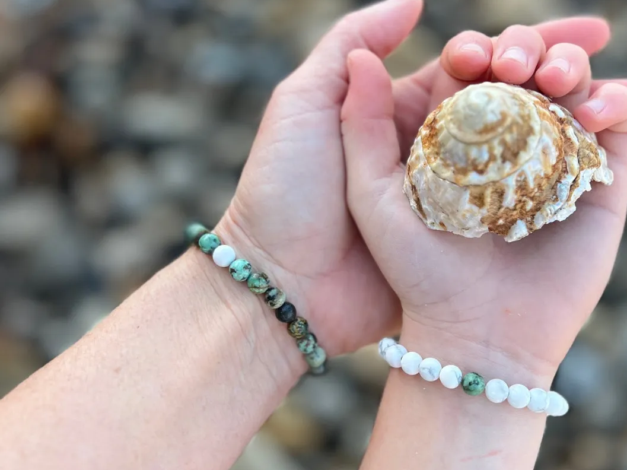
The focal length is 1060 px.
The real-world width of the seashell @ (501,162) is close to 2 inches.
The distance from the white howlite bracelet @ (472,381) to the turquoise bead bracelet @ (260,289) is 3 inches.
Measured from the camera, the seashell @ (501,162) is 11 inches away.
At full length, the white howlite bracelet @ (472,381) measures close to 2 inches.
